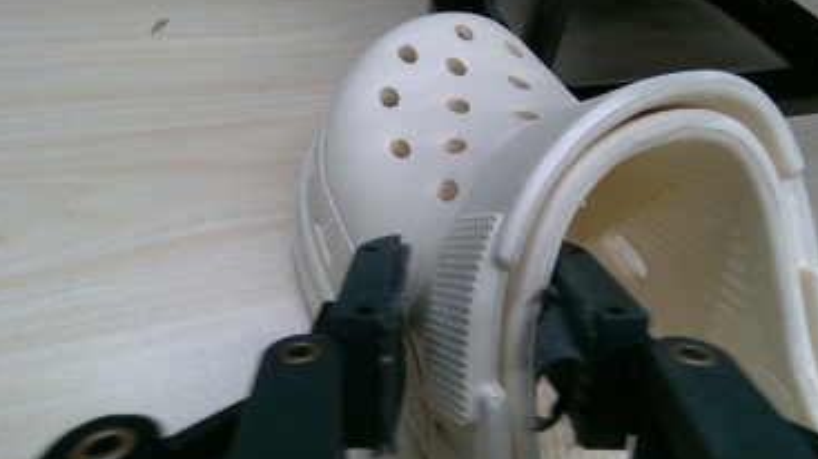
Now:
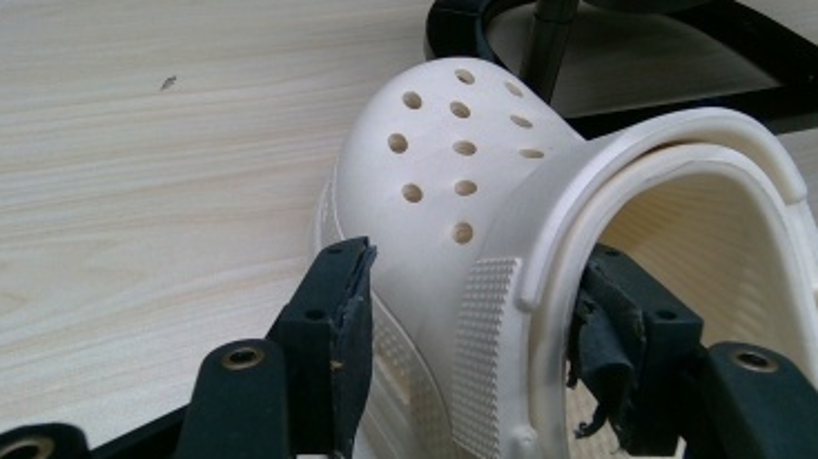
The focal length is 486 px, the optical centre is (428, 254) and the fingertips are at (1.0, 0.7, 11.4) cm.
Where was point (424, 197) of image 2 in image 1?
[412, 153]
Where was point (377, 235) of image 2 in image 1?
[362, 189]
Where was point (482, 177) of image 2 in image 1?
[473, 135]
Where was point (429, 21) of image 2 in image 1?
out of view
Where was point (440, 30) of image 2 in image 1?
out of view
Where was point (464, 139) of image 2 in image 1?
[458, 96]
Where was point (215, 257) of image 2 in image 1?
[199, 207]
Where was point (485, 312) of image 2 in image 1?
[461, 269]
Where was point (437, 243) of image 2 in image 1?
[422, 200]
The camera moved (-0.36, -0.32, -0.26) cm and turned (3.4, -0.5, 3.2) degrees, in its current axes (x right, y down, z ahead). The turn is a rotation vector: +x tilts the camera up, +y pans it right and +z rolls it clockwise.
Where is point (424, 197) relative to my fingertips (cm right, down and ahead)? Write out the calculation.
Same point in image 1: (412, 153)
Lens distortion: small
Without the rotation = (412, 153) rotated by (-3.4, 0.5, -3.2) degrees = (412, 184)
Disparity in y = 184 - 197 = -13 px
Pixels from centre = 184 - 254 = -70 px
Depth = (focal length · move down - pixels from centre · move ahead) / disparity = (486 · (-0.32) - (-70) · (-0.26)) / (-13) = (-155.52 - 18.2) / (-13) = -173.72 / (-13) = 13.4 cm
Right of the camera = (x - centre x) · depth / focal length = (424 - 428) · 13.4 / 486 = -0.1 cm
Down from the camera = (y - centre y) · depth / focal length = (197 - 254) · 13.4 / 486 = -1.6 cm
Offset = (right, down, depth) - fingertips = (-0.1, -1.6, 13.4) - (1.0, 0.7, 11.4) = (-1.1, -2.3, 2.0) cm
Between the fingers? no
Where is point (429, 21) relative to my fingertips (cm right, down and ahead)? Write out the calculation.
Same point in image 1: out of view, so can't triangulate
Estimated depth ≈ 32.5 cm
Right of the camera = (x - centre x) · depth / focal length = (429 - 428) · 32.5 / 486 = 0.1 cm
Down from the camera = (y - centre y) · depth / focal length = (21 - 254) · 32.5 / 486 = -15.6 cm
Offset = (right, down, depth) - fingertips = (0.1, -15.6, 32.5) - (1.0, 0.7, 11.4) = (-0.9, -16.3, 21.1) cm
Between the fingers? no
